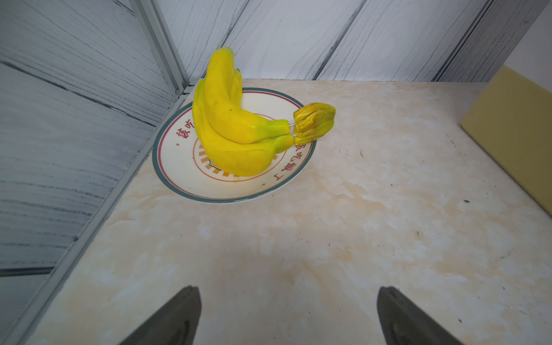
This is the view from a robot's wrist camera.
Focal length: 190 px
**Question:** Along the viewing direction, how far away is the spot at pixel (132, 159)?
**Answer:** The camera is 12.4 inches from the spot at pixel (132, 159).

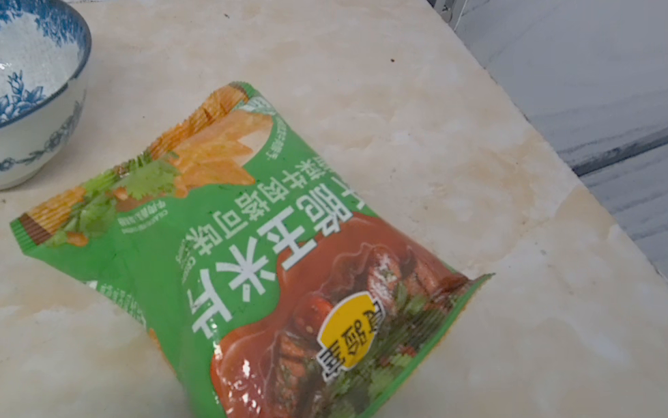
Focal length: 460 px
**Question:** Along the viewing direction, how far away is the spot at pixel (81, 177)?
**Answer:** The camera is 8.4 inches from the spot at pixel (81, 177).

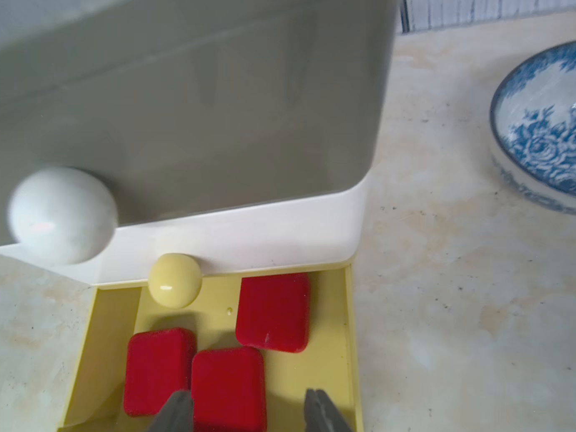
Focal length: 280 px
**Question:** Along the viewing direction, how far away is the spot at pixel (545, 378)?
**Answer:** The camera is 7.6 inches from the spot at pixel (545, 378).

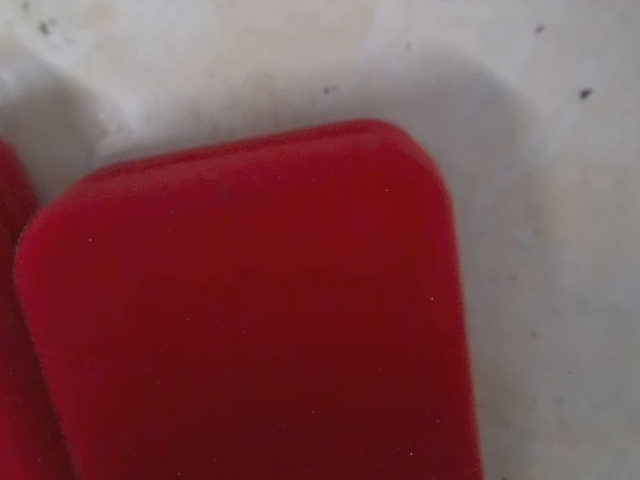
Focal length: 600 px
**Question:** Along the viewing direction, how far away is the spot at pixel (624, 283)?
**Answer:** The camera is 3.6 inches from the spot at pixel (624, 283).

